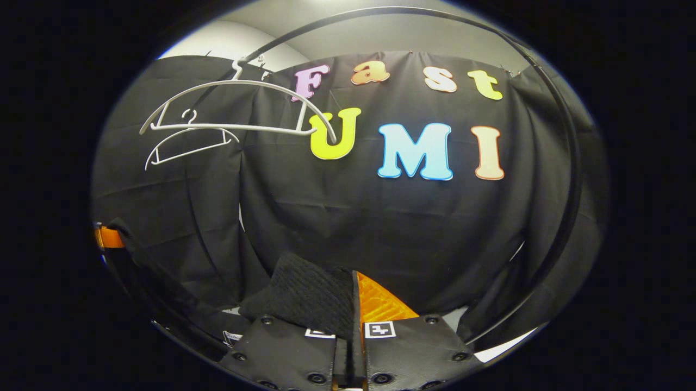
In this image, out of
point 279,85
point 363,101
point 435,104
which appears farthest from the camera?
point 279,85

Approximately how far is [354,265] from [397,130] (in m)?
0.77

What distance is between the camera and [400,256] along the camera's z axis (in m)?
0.76

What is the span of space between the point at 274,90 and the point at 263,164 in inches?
25.74

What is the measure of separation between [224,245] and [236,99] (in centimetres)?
117.6

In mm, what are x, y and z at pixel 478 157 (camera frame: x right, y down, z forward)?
(585, -220, 613)

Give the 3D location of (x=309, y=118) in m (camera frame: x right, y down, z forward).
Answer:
(-0.235, -0.521, 0.868)

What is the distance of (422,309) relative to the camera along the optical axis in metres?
0.80

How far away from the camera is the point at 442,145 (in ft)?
2.18

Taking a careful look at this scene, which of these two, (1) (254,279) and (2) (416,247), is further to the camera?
(1) (254,279)

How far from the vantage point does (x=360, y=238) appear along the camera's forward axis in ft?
2.64

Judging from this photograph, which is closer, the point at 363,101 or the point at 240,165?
the point at 363,101

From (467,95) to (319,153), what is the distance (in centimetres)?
88.4

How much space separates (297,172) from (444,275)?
3.241 ft

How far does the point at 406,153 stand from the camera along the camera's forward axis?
72.1 centimetres

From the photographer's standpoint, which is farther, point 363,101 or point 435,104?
point 363,101

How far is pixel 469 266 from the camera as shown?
2.268 feet

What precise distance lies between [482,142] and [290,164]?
39.23 inches

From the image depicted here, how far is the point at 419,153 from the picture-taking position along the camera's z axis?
70.3cm

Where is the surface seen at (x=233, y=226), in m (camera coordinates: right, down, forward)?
(-0.808, 0.212, 0.990)

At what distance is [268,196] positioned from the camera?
3.125 ft

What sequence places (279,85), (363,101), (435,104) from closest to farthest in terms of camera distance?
1. (435,104)
2. (363,101)
3. (279,85)

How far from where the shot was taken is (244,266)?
40.58 inches
